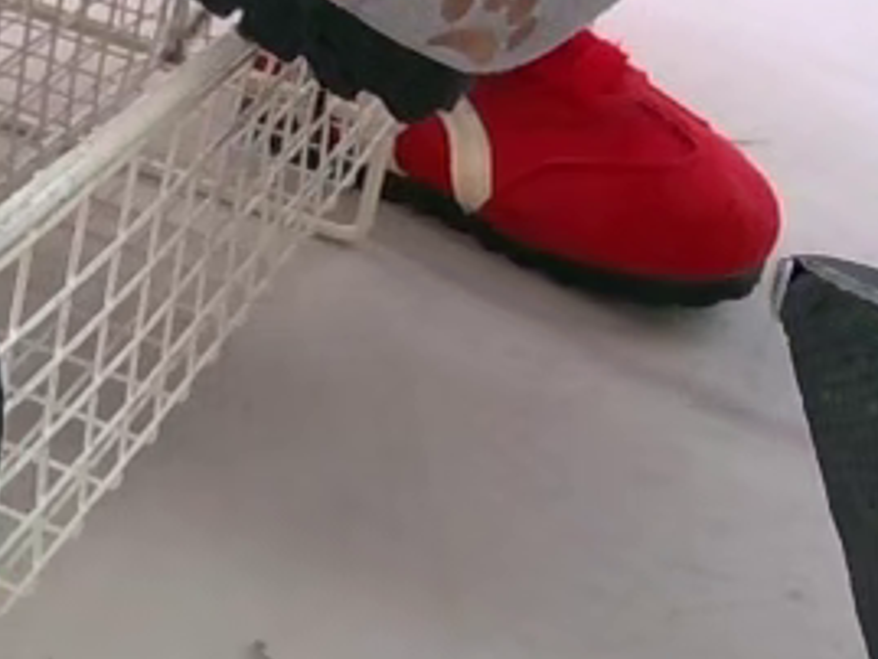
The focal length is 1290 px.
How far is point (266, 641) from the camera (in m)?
0.228
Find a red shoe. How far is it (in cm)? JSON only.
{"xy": [585, 174], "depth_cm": 34.0}
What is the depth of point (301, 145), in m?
0.289
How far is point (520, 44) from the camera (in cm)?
21.1
